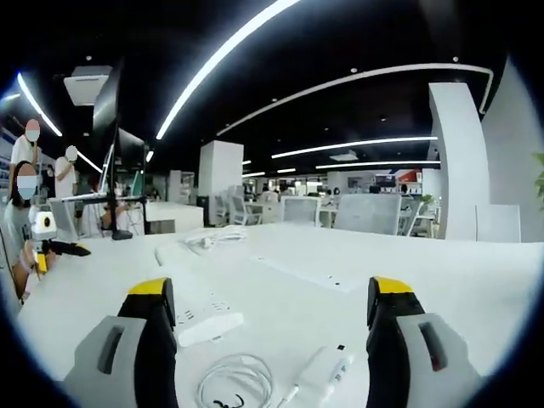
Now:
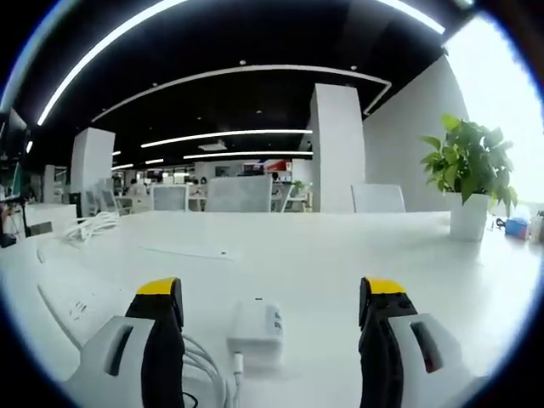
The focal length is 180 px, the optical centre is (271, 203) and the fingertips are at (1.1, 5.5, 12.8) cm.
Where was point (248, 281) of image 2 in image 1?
[349, 322]
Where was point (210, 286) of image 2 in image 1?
[311, 318]
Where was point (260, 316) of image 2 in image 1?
[331, 365]
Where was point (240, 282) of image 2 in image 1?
[339, 319]
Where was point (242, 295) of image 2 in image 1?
[335, 333]
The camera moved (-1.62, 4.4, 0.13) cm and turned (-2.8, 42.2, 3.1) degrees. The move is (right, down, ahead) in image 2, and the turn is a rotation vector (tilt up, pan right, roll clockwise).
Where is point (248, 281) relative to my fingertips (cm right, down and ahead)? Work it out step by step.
Same point in image 1: (349, 322)
Lens distortion: too large to triangulate
Depth ≈ 22.4 cm
Right of the camera ≈ -3.0 cm
Down from the camera ≈ 10.6 cm
Offset = (right, down, depth) − fingertips = (-3.0, 10.6, 22.4) − (1.1, 5.5, 12.8) = (-4.1, 5.1, 9.6) cm
Between the fingers? no
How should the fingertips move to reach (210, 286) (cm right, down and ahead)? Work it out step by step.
Same point in image 1: (311, 318)
Lens distortion: too large to triangulate
Depth ≈ 20.1 cm
Right of the camera ≈ -7.7 cm
Down from the camera ≈ 10.6 cm
Offset = (right, down, depth) − fingertips = (-7.7, 10.6, 20.1) − (1.1, 5.5, 12.8) = (-8.8, 5.1, 7.3) cm
Between the fingers? no
